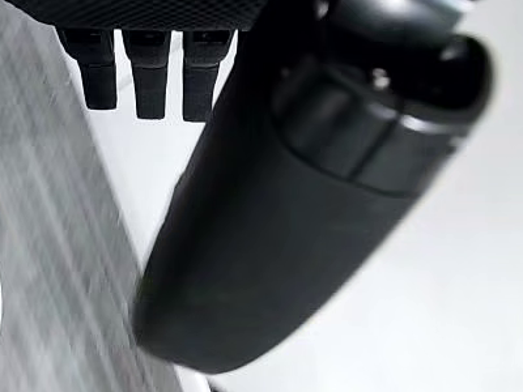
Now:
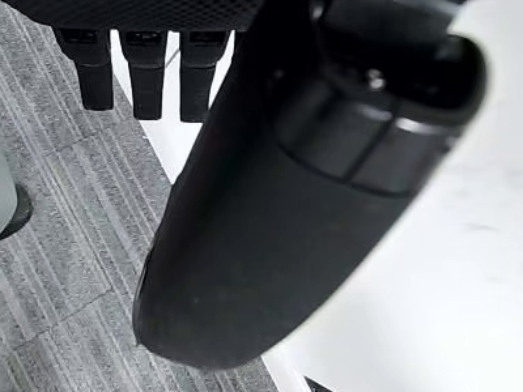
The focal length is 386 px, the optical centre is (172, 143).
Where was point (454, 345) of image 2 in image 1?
[314, 377]
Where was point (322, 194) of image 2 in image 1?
on the gripper
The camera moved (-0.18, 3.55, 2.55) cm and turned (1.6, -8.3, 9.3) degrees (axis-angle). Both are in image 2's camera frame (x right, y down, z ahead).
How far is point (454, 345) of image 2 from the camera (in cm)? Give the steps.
In image 1: (314, 377)
Lens distortion: small
With the camera's turn undone = (314, 377) rotated by (-1.6, 8.3, -9.3) degrees = (426, 377)
Shift in y = 377 - 345 = 32 px
Pixels from centre = 377 - 143 = 234 px
Depth = (focal length · move down - pixels from centre · move ahead) / shift = (386 · 3.55 - 234 · 2.55) / 32 = (1370.3 - 596.7) / 32 = 773.6 / 32 = 24.2 cm
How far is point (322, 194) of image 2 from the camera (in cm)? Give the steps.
In image 1: it moves with the camera, so can't triangulate
Depth ≈ 4.6 cm
